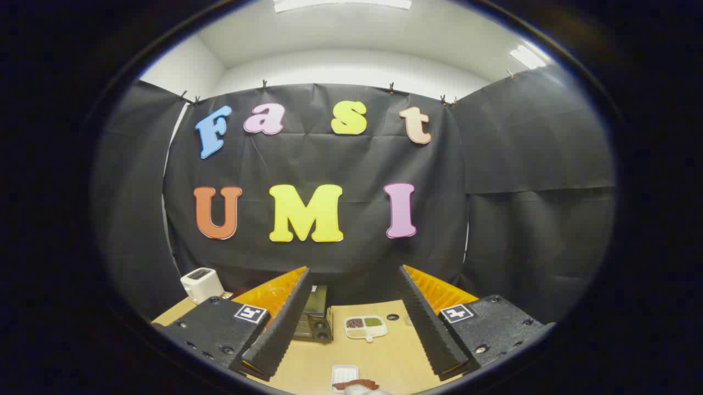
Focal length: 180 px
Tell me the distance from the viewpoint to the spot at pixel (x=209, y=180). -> The camera is 714 millimeters from the spot at pixel (x=209, y=180).
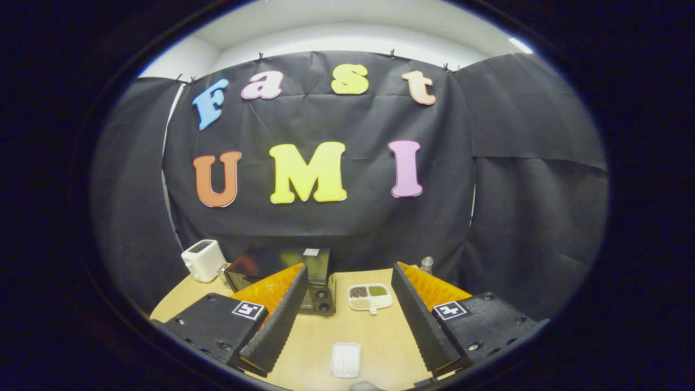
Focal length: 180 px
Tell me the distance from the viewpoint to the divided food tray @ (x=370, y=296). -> The camera is 555 millimeters from the divided food tray @ (x=370, y=296).
